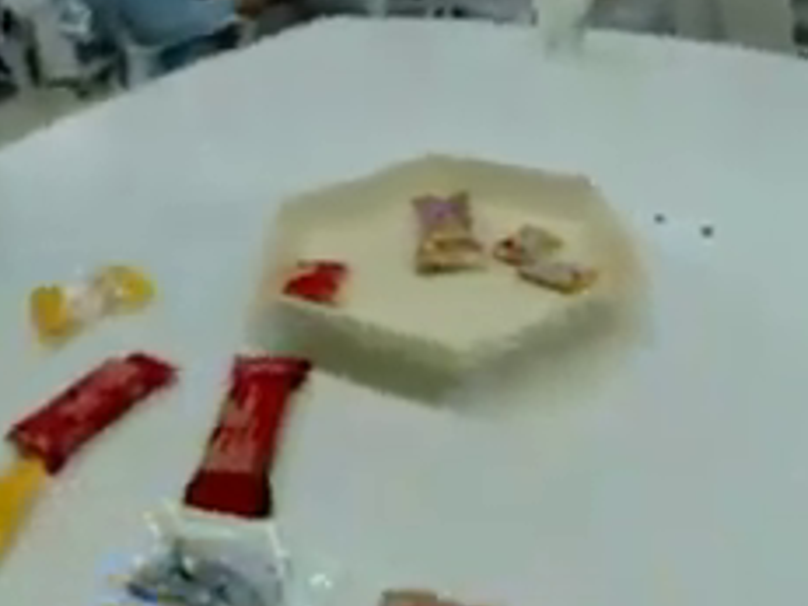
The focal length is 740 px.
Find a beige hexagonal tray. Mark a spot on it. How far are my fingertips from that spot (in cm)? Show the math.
Where the fingertips would meet: pixel (399, 588), depth ~ 12.8 cm
Beige hexagonal tray: pixel (438, 348), depth ~ 31.6 cm
Forward = object depth - fingertip depth = 31.6 - 12.8 = 18.8 cm
Right of the fingertips ~ 3.2 cm
Down from the fingertips ~ -2.9 cm
Straight-line distance = sqrt(forward**2 + right**2 + down**2) = sqrt(18.8**2 + 3.2**2 + (-2.9)**2) = 19.3 cm
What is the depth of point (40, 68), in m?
4.449
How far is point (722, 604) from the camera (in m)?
0.210
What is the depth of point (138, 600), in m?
0.235
